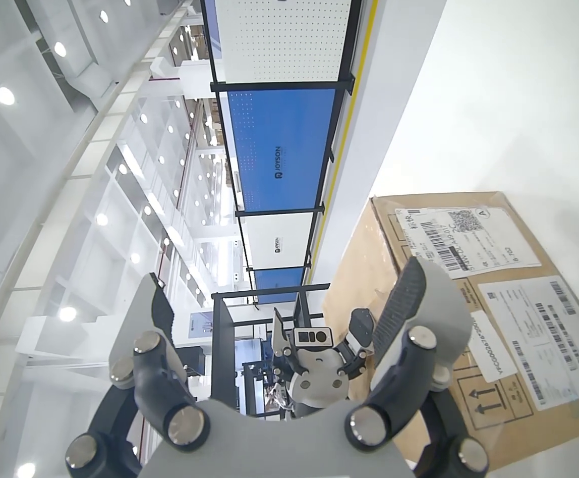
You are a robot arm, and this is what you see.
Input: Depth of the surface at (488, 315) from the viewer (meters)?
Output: From the viewpoint of this photo, the surface at (488, 315) is 0.192m away.
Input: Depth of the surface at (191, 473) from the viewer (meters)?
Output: From the viewpoint of this photo, the surface at (191, 473) is 0.049m away.
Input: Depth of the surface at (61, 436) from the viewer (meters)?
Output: From the viewpoint of this photo, the surface at (61, 436) is 2.693m away.
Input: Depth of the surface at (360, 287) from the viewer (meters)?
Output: From the viewpoint of this photo, the surface at (360, 287) is 0.302m away.
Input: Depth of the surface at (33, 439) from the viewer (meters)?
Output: From the viewpoint of this photo, the surface at (33, 439) is 2.333m away.
